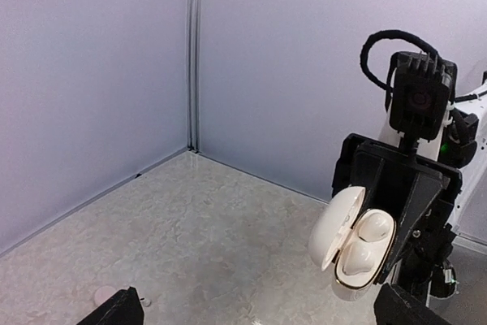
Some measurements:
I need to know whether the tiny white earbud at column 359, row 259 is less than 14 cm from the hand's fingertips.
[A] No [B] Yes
[B]
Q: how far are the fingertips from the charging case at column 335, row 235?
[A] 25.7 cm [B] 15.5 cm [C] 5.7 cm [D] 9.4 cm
[C]
